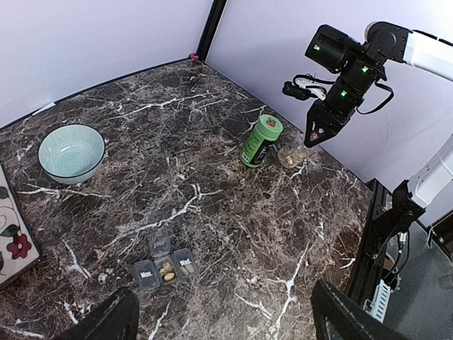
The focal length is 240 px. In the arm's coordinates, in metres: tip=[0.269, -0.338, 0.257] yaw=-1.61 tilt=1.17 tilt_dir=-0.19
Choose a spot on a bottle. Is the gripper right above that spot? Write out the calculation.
Bottle: pixel (266, 131)
Where the gripper would land: (164, 331)
Gap right in the picture ~ 0.130 m
Gap up in the picture ~ 0.322 m
Picture right, in the arm's axes = (cos(yaw), sin(yaw)) = (cos(-1.61), sin(-1.61)) = (-0.039, -0.999)
Picture up, in the arm's axes = (-sin(yaw), cos(yaw)) = (0.999, -0.039)
Move = gap right * picture right + gap up * picture up = 0.130 * (-0.039, -0.999) + 0.322 * (0.999, -0.039) = (0.317, -0.142) m
Goal = tip + move = (0.269, -0.338) + (0.317, -0.142) = (0.586, -0.480) m
Length of the move = sqrt(0.317**2 + (-0.142)**2) = 0.347 m
Lined up (within 0.02 m)? 0.347 >= 0.02, so no
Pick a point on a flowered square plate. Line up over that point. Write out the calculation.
Flowered square plate: pixel (19, 251)
Where the gripper would land: (164, 331)
Gap right in the picture ~ -0.221 m
Gap up in the picture ~ 0.058 m
Picture right, in the arm's axes = (cos(yaw), sin(yaw)) = (cos(-1.61), sin(-1.61)) = (-0.039, -0.999)
Picture up, in the arm's axes = (-sin(yaw), cos(yaw)) = (0.999, -0.039)
Move = gap right * picture right + gap up * picture up = -0.221 * (-0.039, -0.999) + 0.058 * (0.999, -0.039) = (0.067, 0.219) m
Goal = tip + move = (0.269, -0.338) + (0.067, 0.219) = (0.336, -0.119) m
Length of the move = sqrt(0.067**2 + 0.219**2) = 0.229 m
Lined up before moving (within 0.02 m)? 0.229 >= 0.02, so no
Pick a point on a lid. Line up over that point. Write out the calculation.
Lid: pixel (145, 272)
Where the gripper would land: (164, 331)
Gap right in the picture ~ -0.034 m
Gap up in the picture ~ 0.073 m
Picture right, in the arm's axes = (cos(yaw), sin(yaw)) = (cos(-1.61), sin(-1.61)) = (-0.039, -0.999)
Picture up, in the arm's axes = (-sin(yaw), cos(yaw)) = (0.999, -0.039)
Move = gap right * picture right + gap up * picture up = -0.034 * (-0.039, -0.999) + 0.073 * (0.999, -0.039) = (0.074, 0.031) m
Goal = tip + move = (0.269, -0.338) + (0.074, 0.031) = (0.343, -0.307) m
Length of the move = sqrt(0.074**2 + 0.031**2) = 0.080 m
Lined up before moving (within 0.02 m)? 0.080 >= 0.02, so no
